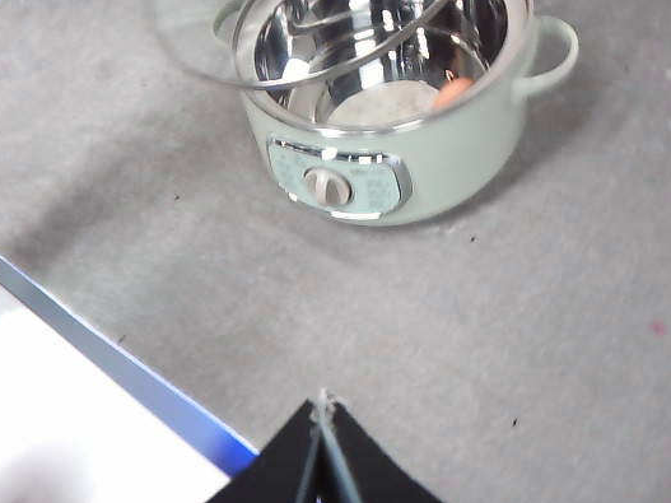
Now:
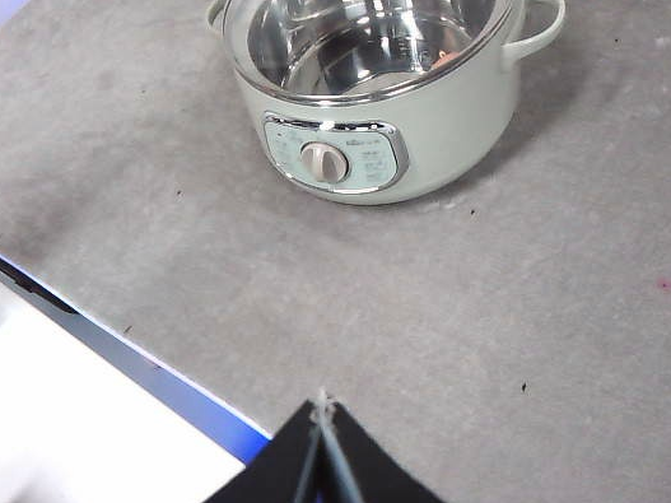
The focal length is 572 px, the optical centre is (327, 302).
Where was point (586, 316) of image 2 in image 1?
[579, 355]
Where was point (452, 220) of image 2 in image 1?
[452, 247]
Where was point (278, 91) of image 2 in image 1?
[283, 115]
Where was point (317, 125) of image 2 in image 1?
[321, 151]
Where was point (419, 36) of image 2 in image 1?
[428, 55]
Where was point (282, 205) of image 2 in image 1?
[282, 218]
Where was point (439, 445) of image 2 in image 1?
[429, 476]
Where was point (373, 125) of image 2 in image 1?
[378, 155]
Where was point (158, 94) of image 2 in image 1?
[159, 90]
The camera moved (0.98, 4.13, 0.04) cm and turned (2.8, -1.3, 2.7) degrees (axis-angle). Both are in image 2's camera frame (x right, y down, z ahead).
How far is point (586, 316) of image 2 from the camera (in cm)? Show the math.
Same point in image 1: (579, 355)
Lens distortion: small
Corrected for the turn = (579, 355) rotated by (-2.8, 1.3, -2.7) degrees = (599, 372)
Shift in y = 372 - 316 = 56 px
Pixels from centre = 372 - 302 = 70 px
Depth = (focal length * move down - pixels from centre * move ahead) / shift = (572 * 4.13 - 70 * 0.04) / 56 = (2362.36 - 2.8) / 56 = 2359.56 / 56 = 42.1 cm
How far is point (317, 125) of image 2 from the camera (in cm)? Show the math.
Same point in image 1: (321, 151)
Lens distortion: small
Corrected for the turn = (321, 151) rotated by (-2.8, 1.3, -2.7) degrees = (328, 181)
Shift in y = 181 - 125 = 56 px
Pixels from centre = 181 - 302 = -121 px
Depth = (focal length * move down - pixels from centre * move ahead) / shift = (572 * 4.13 - (-121) * 0.04) / 56 = (2362.36 - (-4.84)) / 56 = 2367.2 / 56 = 42.3 cm
